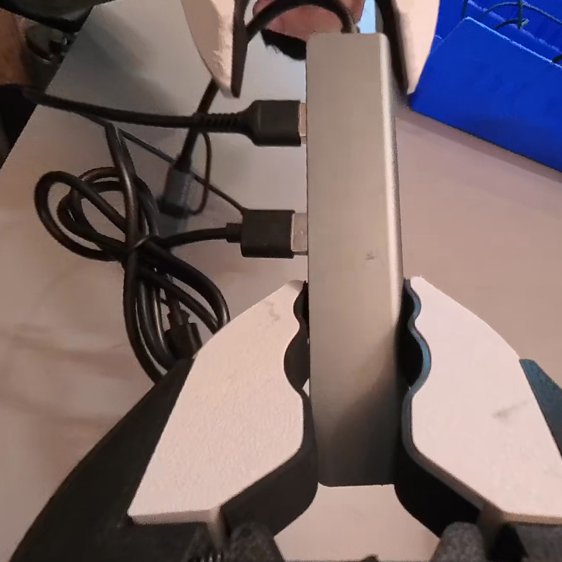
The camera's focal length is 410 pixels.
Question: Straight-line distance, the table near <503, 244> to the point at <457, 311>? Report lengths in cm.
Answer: 31.3 centimeters.

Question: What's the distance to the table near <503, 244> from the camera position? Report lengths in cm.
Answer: 36.3 centimeters.

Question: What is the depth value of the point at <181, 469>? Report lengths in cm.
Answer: 7.1 centimeters.

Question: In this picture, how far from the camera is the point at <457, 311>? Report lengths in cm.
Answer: 10.2 centimeters.

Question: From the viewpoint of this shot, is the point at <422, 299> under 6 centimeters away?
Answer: No.

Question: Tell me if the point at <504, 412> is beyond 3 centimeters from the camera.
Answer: Yes.

